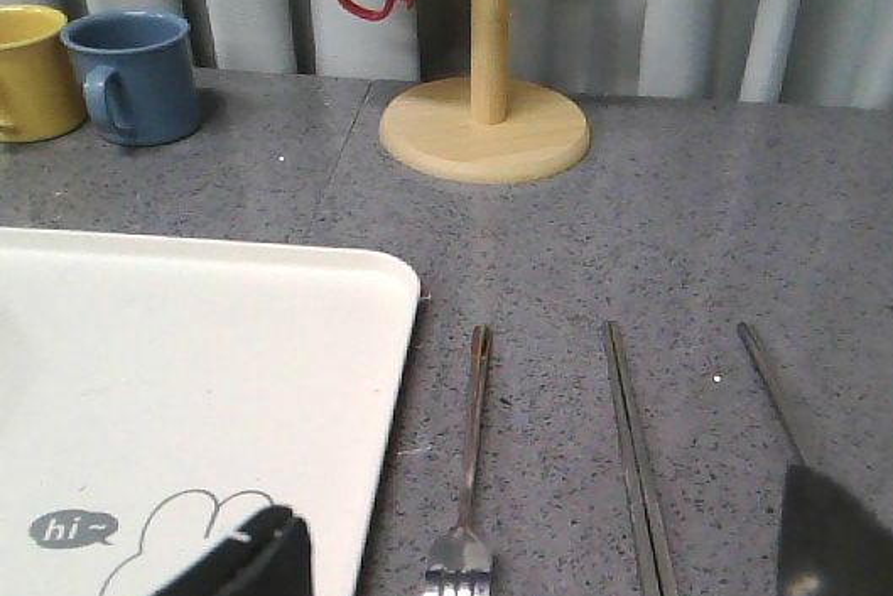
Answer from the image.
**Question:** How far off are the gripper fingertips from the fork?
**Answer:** 20.3 centimeters

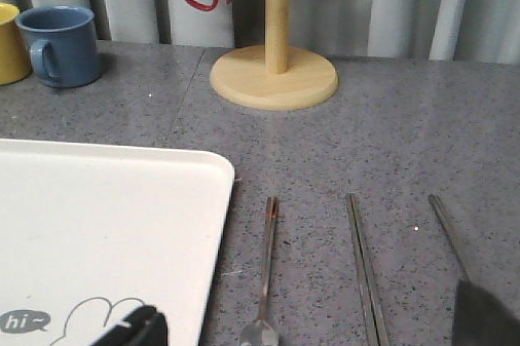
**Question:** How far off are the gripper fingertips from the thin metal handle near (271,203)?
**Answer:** 30.4 centimeters

